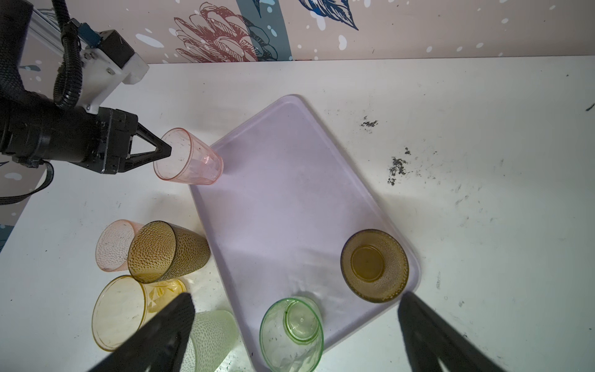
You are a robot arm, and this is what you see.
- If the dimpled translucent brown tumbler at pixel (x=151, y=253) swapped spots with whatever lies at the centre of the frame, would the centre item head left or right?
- left
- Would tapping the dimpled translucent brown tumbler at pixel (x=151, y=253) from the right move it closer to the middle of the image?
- no
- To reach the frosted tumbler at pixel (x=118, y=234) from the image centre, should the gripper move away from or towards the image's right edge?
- away from
